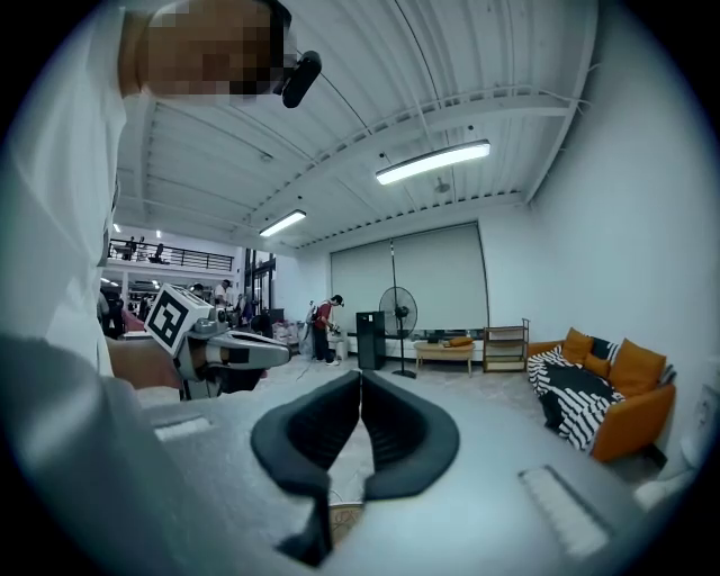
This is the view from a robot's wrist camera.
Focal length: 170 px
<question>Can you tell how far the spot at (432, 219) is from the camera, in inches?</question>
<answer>119.7 in</answer>
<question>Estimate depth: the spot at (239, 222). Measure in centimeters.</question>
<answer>278.4 cm</answer>
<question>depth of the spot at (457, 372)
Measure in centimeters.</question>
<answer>233.3 cm</answer>
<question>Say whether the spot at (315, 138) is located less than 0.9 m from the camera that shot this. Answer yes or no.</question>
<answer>no</answer>
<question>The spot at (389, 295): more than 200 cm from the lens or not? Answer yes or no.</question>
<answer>yes</answer>
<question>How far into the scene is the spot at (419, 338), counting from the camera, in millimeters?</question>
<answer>3224 mm</answer>
